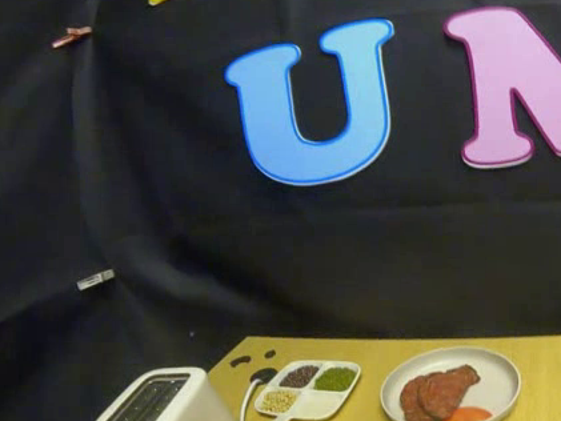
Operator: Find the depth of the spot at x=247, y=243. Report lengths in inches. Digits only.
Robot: 36
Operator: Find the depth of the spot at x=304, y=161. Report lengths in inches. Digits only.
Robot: 31
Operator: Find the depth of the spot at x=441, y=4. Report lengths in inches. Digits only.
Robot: 24
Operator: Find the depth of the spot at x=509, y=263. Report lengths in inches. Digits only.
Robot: 25
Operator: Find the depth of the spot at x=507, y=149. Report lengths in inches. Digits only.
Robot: 24
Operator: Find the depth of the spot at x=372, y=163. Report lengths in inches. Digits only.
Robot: 28
